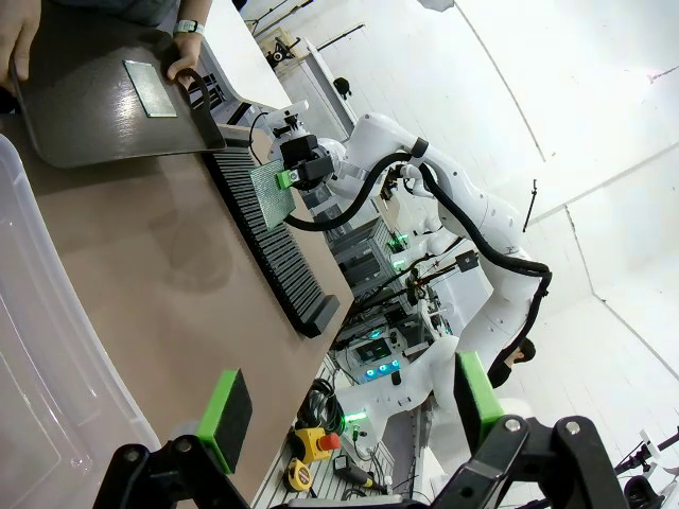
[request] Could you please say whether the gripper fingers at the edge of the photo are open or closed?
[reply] Open
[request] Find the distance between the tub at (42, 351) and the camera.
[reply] 272mm
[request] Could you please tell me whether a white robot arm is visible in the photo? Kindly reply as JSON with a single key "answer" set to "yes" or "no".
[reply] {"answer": "yes"}
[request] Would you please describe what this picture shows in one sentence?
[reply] In a robotics workspace seen at a tilt, a white robot arm holds a green board near a black slotted rack on a brown table, while a person holds a dark tray with another board on it and a gripper with green-tipped fingers shows at the edge.
